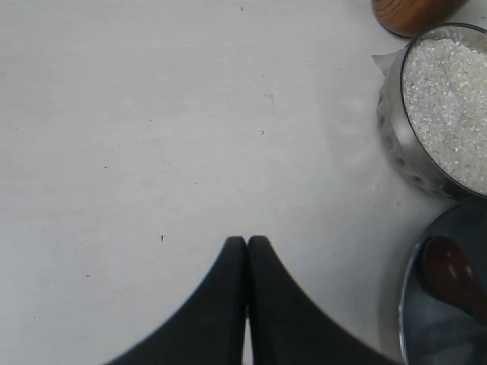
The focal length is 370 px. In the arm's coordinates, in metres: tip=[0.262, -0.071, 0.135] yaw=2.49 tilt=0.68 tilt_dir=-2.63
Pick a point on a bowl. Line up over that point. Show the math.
Bowl: at (409, 156)
Where the gripper would land: (180, 264)
Error right in the picture ≈ 0.153 m
Error up in the picture ≈ 0.075 m
Picture right, in the arm's axes = (cos(yaw), sin(yaw)) = (cos(2.49), sin(2.49)) = (-0.795, 0.606)
Picture up, in the arm's axes = (-sin(yaw), cos(yaw)) = (-0.606, -0.795)
Move = error right * picture right + error up * picture up = 0.153 * (-0.795, 0.606) + 0.075 * (-0.606, -0.795) = (-0.167, 0.033) m
Goal = tip + move = (0.262, -0.071) + (-0.167, 0.033) = (0.095, -0.038) m
Distance to move = sqrt((-0.167)^2 + 0.033^2) = 0.170 m
Lined up before moving (within 0.02 m)? 0.170 >= 0.02, so no
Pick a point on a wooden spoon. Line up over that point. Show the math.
Wooden spoon: at (449, 275)
Where the gripper would land: (180, 264)
Error right in the picture ≈ 0.198 m
Error up in the picture ≈ -0.007 m
Picture right, in the arm's axes = (cos(yaw), sin(yaw)) = (cos(2.49), sin(2.49)) = (-0.795, 0.606)
Picture up, in the arm's axes = (-sin(yaw), cos(yaw)) = (-0.606, -0.795)
Move = error right * picture right + error up * picture up = 0.198 * (-0.795, 0.606) + (-0.007) * (-0.606, -0.795) = (-0.153, 0.126) m
Goal = tip + move = (0.262, -0.071) + (-0.153, 0.126) = (0.109, 0.055) m
Distance to move = sqrt((-0.153)^2 + 0.126^2) = 0.198 m
Lined up before moving (within 0.02 m)? 0.198 >= 0.02, so no
